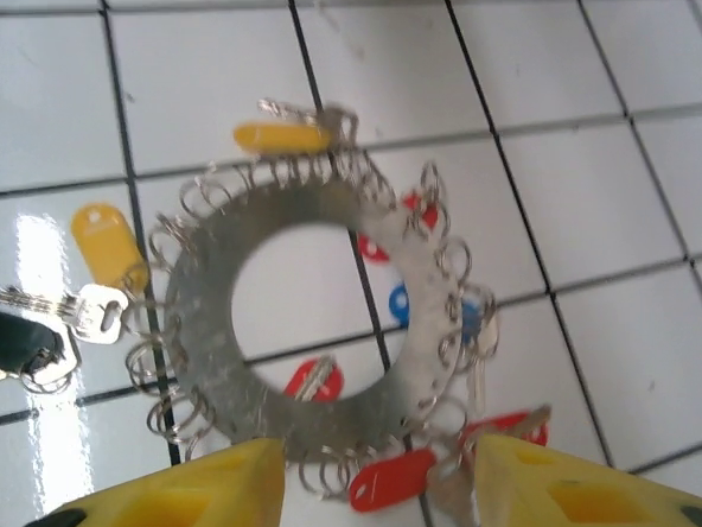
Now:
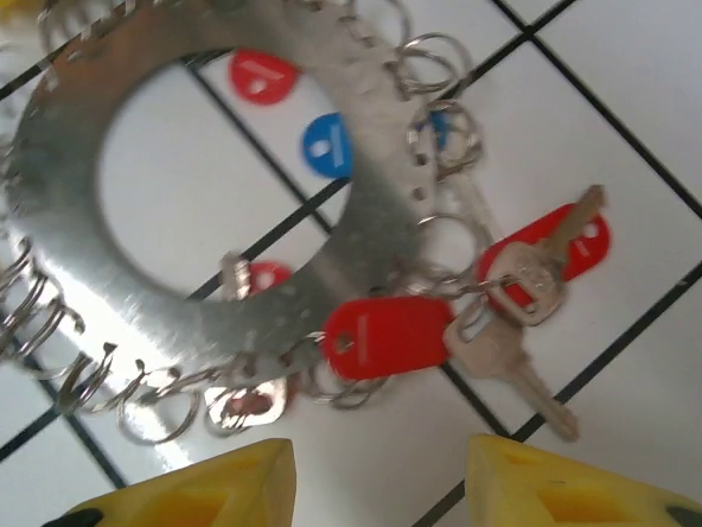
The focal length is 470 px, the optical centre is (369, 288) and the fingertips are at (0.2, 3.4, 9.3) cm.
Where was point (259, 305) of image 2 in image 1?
[307, 408]
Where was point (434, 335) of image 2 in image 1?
[420, 471]
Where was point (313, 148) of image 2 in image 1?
[396, 300]
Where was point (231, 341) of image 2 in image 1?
[278, 424]
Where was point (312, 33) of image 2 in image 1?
[414, 252]
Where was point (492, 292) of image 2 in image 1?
[465, 452]
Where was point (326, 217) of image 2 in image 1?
[387, 353]
